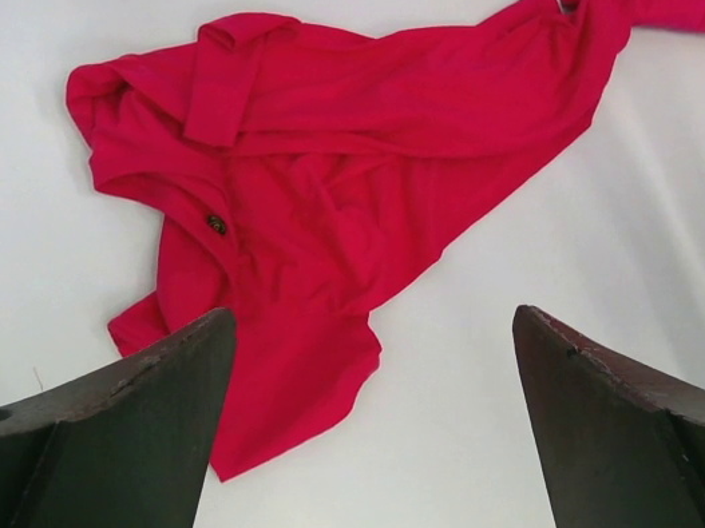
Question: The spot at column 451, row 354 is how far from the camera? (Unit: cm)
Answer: In camera coordinates, the spot at column 451, row 354 has a depth of 47 centimeters.

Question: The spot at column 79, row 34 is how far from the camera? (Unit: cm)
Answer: In camera coordinates, the spot at column 79, row 34 has a depth of 46 centimeters.

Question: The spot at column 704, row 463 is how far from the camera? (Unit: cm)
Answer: In camera coordinates, the spot at column 704, row 463 has a depth of 6 centimeters.

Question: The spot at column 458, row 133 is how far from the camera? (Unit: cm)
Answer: In camera coordinates, the spot at column 458, row 133 has a depth of 47 centimeters.

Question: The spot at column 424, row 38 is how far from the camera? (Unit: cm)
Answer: In camera coordinates, the spot at column 424, row 38 has a depth of 50 centimeters.

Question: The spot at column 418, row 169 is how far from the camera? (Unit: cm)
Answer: In camera coordinates, the spot at column 418, row 169 has a depth of 48 centimeters.

